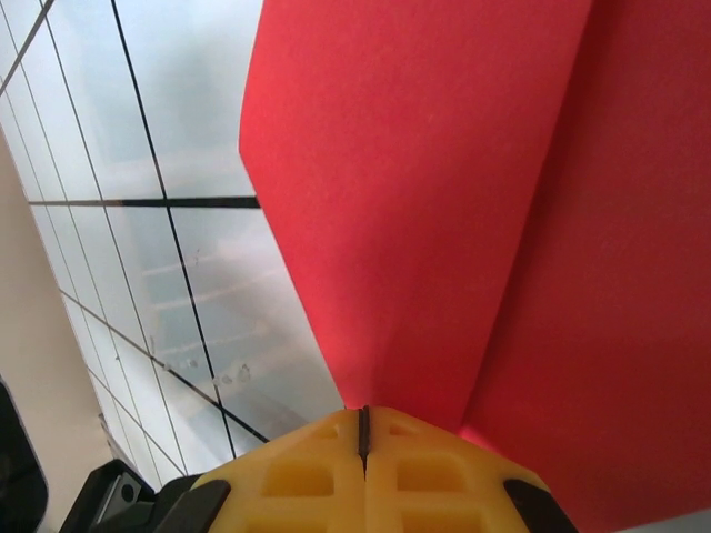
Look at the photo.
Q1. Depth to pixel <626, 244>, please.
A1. Its depth is about 6.1 centimeters.

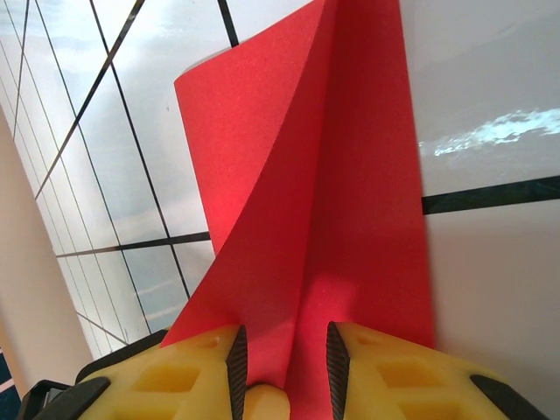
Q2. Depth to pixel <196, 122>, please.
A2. Its depth is about 13.1 centimeters.

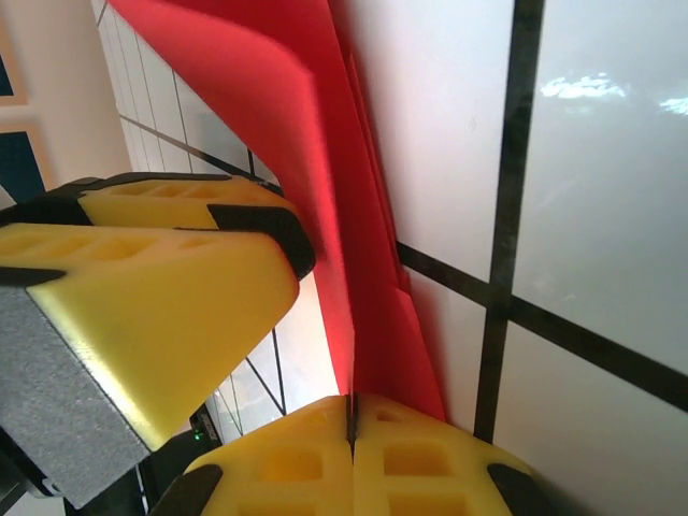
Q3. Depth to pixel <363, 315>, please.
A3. Its depth is about 8.3 centimeters.

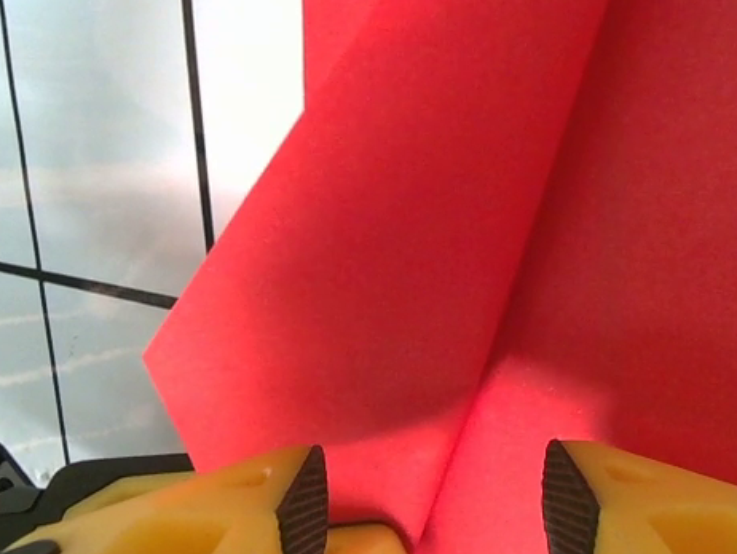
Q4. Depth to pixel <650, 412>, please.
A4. Its depth is about 9.3 centimeters.

